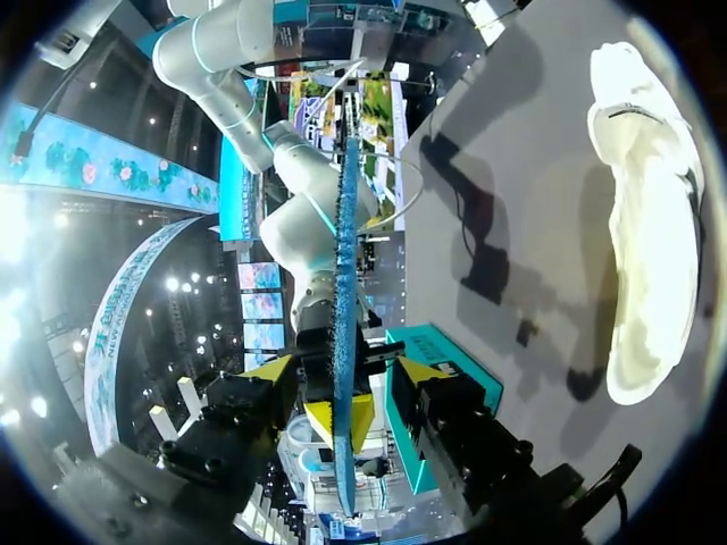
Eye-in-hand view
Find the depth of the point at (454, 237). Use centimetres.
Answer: 52.1
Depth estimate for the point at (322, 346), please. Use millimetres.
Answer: 206
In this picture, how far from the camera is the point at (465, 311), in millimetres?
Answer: 490
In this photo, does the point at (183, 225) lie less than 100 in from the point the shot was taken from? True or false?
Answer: false
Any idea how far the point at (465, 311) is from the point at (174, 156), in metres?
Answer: 5.753
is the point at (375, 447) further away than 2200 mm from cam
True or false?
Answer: true
